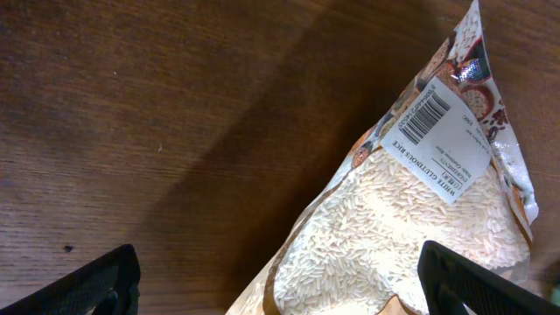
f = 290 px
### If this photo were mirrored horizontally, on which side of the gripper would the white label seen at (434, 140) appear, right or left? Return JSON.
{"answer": "left"}

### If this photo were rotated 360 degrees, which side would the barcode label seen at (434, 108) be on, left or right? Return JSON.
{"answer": "right"}

